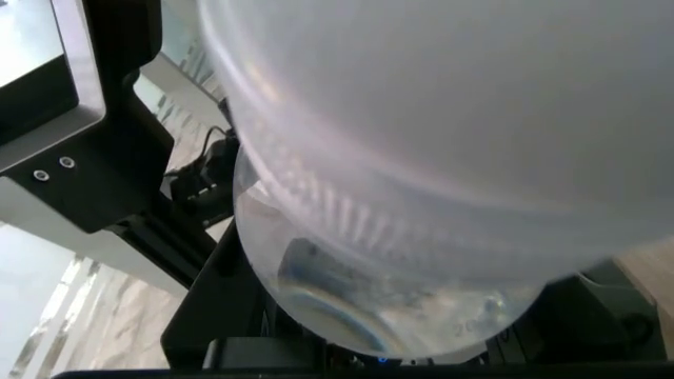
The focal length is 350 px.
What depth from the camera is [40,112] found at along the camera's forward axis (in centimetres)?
20.3

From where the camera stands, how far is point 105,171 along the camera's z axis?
227 mm

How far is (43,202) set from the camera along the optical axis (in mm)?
234

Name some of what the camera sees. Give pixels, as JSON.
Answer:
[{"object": "clear container", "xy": [422, 158]}]

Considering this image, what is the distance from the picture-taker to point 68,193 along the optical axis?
230 millimetres

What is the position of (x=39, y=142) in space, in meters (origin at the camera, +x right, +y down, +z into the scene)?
(-0.176, -0.026, 0.204)

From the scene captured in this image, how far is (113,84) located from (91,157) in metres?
0.05

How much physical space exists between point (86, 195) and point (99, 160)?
0.03 meters

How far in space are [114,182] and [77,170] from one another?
0.02 meters

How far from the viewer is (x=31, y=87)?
202 millimetres

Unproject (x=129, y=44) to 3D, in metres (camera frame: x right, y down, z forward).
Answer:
(-0.119, -0.081, 0.197)

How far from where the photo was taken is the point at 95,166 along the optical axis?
0.22m

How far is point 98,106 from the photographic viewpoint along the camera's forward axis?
19.9 cm

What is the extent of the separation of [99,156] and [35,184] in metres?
0.05

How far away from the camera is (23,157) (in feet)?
0.68
